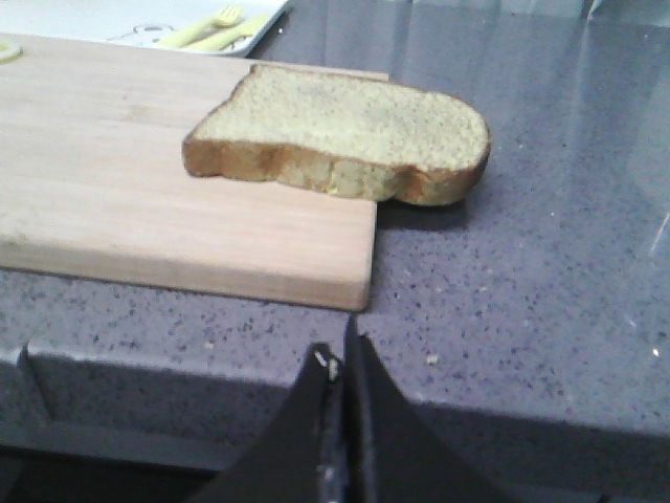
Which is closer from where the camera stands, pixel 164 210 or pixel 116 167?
pixel 164 210

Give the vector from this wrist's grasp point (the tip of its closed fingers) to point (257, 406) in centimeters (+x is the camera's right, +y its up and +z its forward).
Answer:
(-2.9, -2.6, 6.2)

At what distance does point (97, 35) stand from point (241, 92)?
248 millimetres

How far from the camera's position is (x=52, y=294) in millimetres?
201

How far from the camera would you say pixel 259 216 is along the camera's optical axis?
22.6 cm

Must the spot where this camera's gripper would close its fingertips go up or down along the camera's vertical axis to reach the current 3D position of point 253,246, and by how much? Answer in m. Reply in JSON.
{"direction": "up", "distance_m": 0.029}

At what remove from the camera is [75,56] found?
1.229 ft

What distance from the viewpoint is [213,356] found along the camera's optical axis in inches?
7.07

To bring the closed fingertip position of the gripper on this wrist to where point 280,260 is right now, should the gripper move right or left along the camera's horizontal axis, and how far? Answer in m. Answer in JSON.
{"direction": "left", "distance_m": 0.023}

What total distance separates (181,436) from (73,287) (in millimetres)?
72

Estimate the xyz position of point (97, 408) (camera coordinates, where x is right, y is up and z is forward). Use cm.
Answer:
(-8.4, -6.1, 18.7)

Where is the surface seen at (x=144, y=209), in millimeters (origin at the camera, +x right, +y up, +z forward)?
(-81, 13, 224)

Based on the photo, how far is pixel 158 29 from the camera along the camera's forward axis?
49.0 cm

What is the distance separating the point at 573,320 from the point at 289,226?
12.1 centimetres

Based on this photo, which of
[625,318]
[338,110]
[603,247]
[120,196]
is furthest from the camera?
[338,110]

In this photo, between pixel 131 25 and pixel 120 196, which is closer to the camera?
pixel 120 196

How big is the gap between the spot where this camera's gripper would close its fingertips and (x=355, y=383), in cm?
2.5

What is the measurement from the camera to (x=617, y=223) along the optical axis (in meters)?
0.27

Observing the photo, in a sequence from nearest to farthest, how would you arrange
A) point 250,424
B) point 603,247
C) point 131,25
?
point 250,424
point 603,247
point 131,25

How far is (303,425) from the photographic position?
79mm

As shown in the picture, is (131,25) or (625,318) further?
(131,25)

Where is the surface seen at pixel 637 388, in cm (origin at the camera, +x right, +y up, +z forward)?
(10.6, -5.2, 18.0)

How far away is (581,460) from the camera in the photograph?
0.17m

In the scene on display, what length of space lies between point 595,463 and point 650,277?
9.9cm

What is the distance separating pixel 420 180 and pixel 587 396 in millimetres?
112

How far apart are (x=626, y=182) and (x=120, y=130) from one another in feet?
0.96

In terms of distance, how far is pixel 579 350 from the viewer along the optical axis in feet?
0.63
